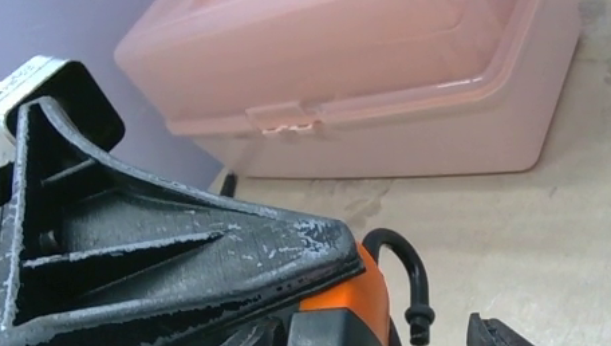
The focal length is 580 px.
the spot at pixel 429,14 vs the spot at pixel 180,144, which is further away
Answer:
the spot at pixel 180,144
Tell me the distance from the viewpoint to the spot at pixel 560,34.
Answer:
48.4 cm
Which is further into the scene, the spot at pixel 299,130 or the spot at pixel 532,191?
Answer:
the spot at pixel 299,130
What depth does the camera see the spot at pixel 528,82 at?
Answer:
43.5 cm
